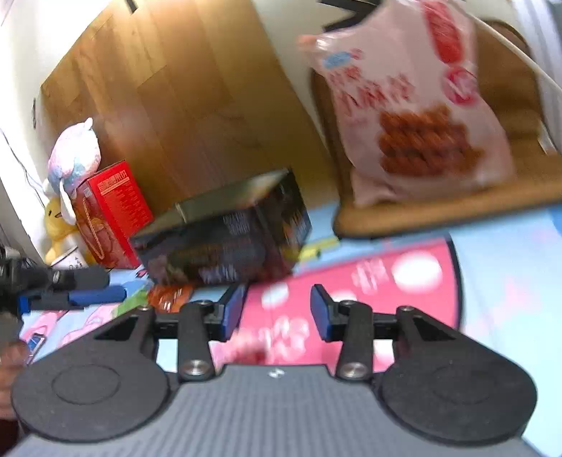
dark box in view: yes
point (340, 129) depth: 298 mm
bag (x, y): (417, 104)
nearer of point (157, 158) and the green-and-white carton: not visible
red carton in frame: yes
